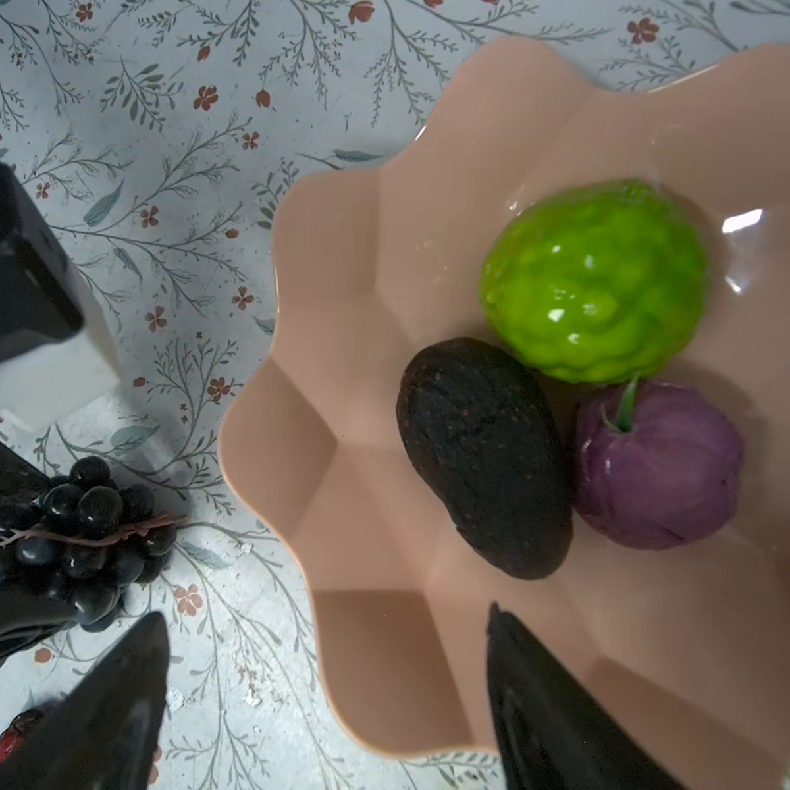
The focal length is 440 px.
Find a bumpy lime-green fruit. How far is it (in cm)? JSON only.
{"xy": [596, 267], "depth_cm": 13.9}
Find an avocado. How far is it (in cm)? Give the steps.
Location: (486, 448)
Opposite edges: (432, 489), (555, 427)
Size in pixels = √((555 − 432)² + (489 − 427)²) = 138 px
Physical size ≈ 4.9 cm
Depth = focal length × physical size / size in pixels = 440 × 4.9 / 138 = 15.6 cm
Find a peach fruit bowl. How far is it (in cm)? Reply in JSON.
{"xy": [758, 643], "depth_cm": 14.7}
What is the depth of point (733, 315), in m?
0.18
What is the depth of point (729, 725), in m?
0.14
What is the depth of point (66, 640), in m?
0.24
